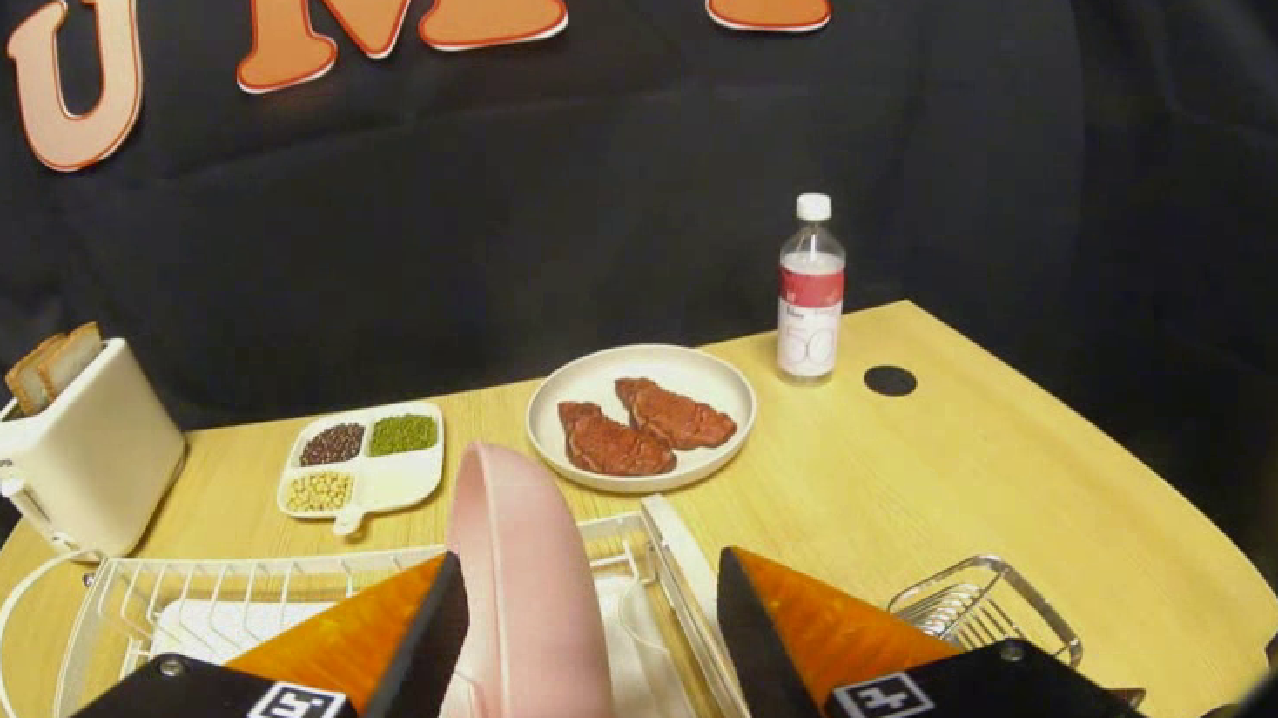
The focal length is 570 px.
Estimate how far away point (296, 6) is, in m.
0.44
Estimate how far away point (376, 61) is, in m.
0.49
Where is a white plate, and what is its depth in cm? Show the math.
Position in the image: (688, 372)
Endpoints: (526, 419), (754, 419)
Apparent size = 754 - 526 = 228 px
Real size ~ 19.6 cm
Distance from the camera = focal length * real size / apparent size = 570 * 19.6 / 228 = 49.0 cm
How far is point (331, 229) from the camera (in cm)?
57.0
